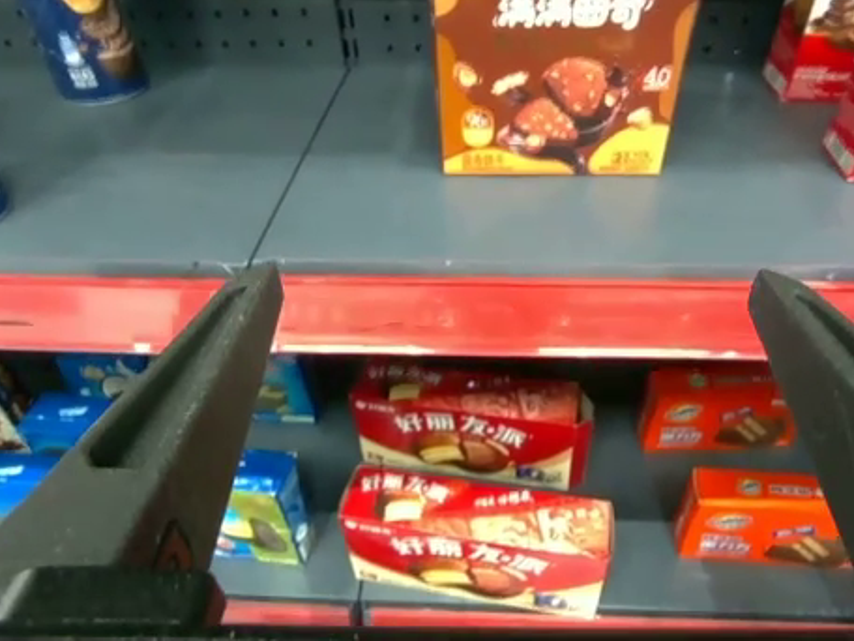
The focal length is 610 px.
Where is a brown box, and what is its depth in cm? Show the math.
Pixel: (560, 40)
Edge pixels: (437, 70), (680, 70)
Apparent size = 680 - 437 = 243 px
Real size ~ 13.6 cm
Depth = focal length * real size / apparent size = 610 * 13.6 / 243 = 34.1 cm
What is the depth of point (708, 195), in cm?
36.7
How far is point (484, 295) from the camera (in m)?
0.32
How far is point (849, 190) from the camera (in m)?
0.37
